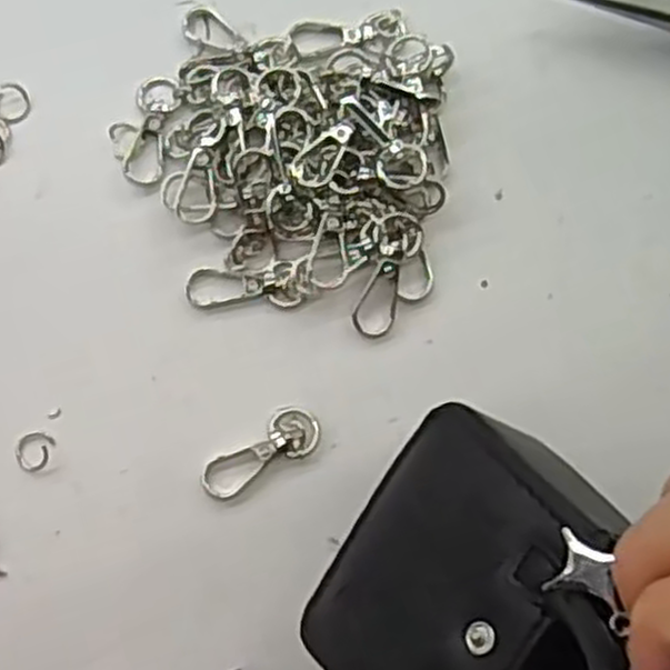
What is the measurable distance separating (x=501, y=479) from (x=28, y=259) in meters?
0.17

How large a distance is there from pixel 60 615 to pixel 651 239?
0.22m

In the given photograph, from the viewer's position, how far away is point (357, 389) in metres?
0.28

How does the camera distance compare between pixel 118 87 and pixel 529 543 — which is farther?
pixel 118 87

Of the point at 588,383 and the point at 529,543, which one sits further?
the point at 588,383

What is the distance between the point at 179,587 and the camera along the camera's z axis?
263 millimetres

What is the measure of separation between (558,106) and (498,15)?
40 millimetres

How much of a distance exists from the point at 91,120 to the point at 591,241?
17.0 centimetres

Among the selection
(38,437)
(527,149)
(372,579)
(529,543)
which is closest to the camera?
(529,543)

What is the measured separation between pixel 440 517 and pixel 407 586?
19mm

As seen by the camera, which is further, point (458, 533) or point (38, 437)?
point (38, 437)

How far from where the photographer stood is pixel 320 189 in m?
0.28

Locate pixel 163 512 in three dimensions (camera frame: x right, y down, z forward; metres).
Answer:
(-0.053, 0.055, 0.266)

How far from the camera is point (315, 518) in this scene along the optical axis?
0.27 metres

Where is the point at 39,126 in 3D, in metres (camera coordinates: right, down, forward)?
(-0.100, -0.071, 0.287)

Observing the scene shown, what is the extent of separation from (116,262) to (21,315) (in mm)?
35

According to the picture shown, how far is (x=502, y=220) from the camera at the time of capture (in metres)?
0.30

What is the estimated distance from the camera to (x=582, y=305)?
0.970ft

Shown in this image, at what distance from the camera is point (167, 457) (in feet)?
0.88

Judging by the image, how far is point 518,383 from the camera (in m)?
0.29

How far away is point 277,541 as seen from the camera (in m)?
0.27

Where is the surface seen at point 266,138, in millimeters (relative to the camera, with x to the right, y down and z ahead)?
(-23, -64, 286)

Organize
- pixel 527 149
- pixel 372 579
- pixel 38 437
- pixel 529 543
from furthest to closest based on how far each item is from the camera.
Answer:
pixel 527 149 > pixel 38 437 > pixel 372 579 > pixel 529 543
